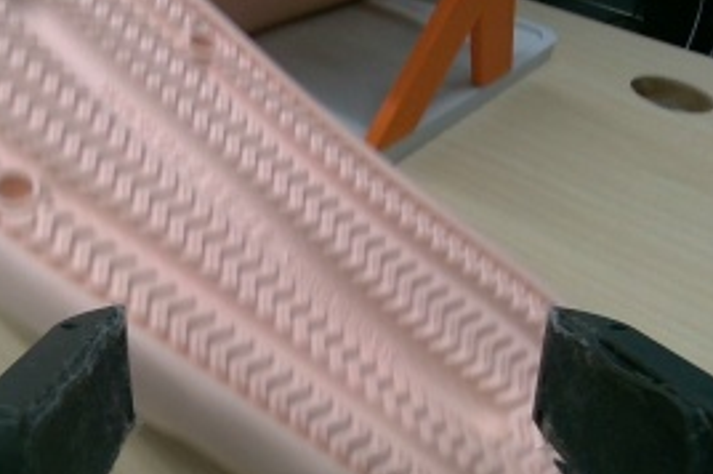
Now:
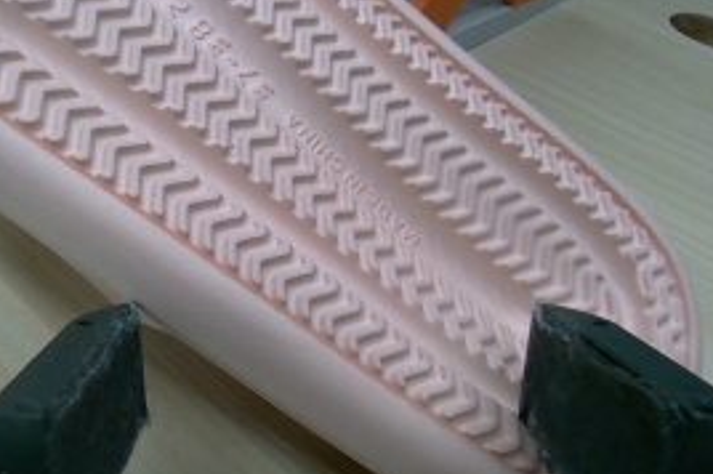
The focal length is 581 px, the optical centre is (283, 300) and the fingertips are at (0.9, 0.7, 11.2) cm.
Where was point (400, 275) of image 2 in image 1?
[382, 387]
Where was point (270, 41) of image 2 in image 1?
[269, 196]
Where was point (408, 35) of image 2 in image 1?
[381, 183]
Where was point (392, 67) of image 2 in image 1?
[370, 212]
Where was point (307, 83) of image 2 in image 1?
[300, 231]
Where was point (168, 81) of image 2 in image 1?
[189, 233]
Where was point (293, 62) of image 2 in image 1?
[289, 214]
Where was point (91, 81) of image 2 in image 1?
[129, 237]
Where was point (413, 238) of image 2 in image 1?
[391, 353]
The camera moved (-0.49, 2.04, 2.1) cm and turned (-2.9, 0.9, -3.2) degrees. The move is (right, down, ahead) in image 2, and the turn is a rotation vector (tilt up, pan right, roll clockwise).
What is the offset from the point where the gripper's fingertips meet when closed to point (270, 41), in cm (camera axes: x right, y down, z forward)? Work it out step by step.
Same point in image 1: (269, 196)
Lens distortion: small
With the camera's turn undone = (269, 196) rotated by (2.9, -0.9, 3.2) degrees = (266, 164)
Shift in y = 164 - 41 = 123 px
Pixels from centre = 164 - 300 = -136 px
Depth = (focal length * move down - pixels from centre * move ahead) / shift = (581 * 2.04 - (-136) * 2.1) / 123 = (1185.24 - (-285.6)) / 123 = 1470.84 / 123 = 12.0 cm
Right of the camera = (x - centre x) * depth / focal length = (270 - 283) * 12.0 / 581 = -0.3 cm
Down from the camera = (y - centre y) * depth / focal length = (41 - 300) * 12.0 / 581 = -5.3 cm
From the fingertips = (right, down, depth) - fingertips = (-0.3, -5.3, 12.0) - (0.9, 0.7, 11.2) = (-1.2, -6.0, 0.8) cm
Between the fingers? no
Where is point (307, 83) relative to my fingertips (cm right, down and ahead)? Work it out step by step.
Same point in image 1: (300, 231)
Lens distortion: small
With the camera's turn undone = (300, 231) rotated by (2.9, -0.9, 3.2) degrees = (296, 202)
Shift in y = 202 - 83 = 119 px
Pixels from centre = 202 - 300 = -98 px
Depth = (focal length * move down - pixels from centre * move ahead) / shift = (581 * 2.04 - (-98) * 2.1) / 119 = (1185.24 - (-205.8)) / 119 = 1391.04 / 119 = 11.7 cm
Right of the camera = (x - centre x) * depth / focal length = (307 - 283) * 11.7 / 581 = 0.5 cm
Down from the camera = (y - centre y) * depth / focal length = (83 - 300) * 11.7 / 581 = -4.4 cm
From the fingertips = (right, down, depth) - fingertips = (0.5, -4.4, 11.7) - (0.9, 0.7, 11.2) = (-0.4, -5.1, 0.5) cm
Between the fingers? no
